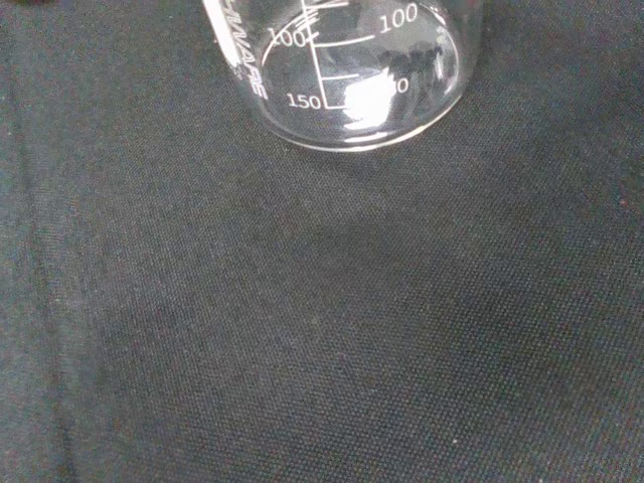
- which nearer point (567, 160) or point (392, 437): point (392, 437)
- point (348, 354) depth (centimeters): 14.3
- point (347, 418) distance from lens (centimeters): 13.7
